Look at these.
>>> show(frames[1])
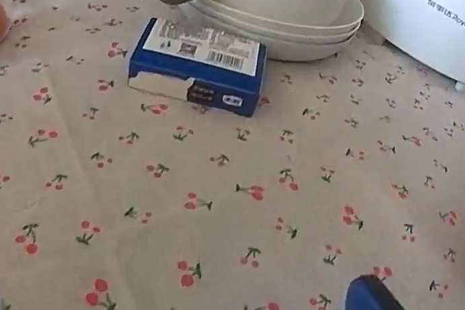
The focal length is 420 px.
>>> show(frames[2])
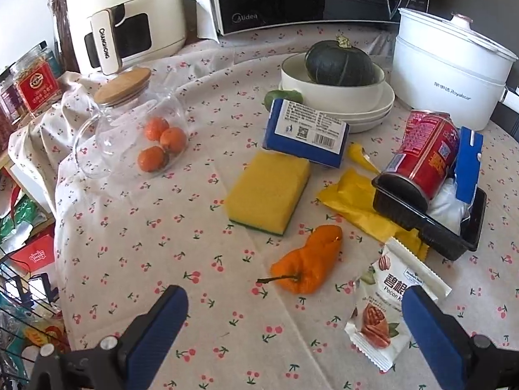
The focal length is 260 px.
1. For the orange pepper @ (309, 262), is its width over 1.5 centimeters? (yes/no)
Yes
